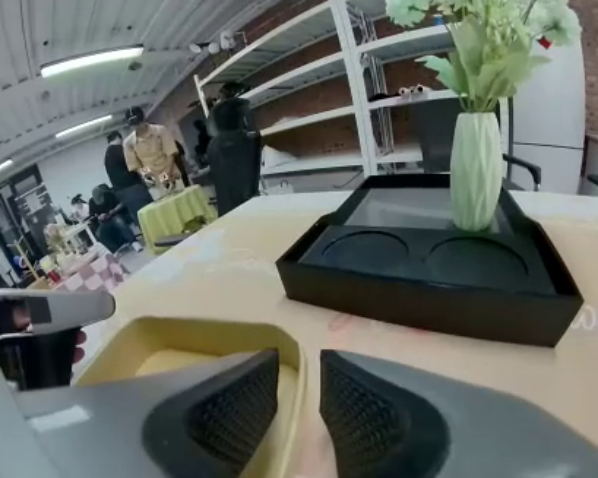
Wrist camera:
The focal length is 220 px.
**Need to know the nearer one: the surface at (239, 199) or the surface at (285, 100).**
the surface at (239, 199)

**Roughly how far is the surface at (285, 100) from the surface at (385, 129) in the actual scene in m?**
1.28 metres

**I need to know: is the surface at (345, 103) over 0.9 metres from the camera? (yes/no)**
yes

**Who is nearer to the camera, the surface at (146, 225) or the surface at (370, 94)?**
the surface at (146, 225)

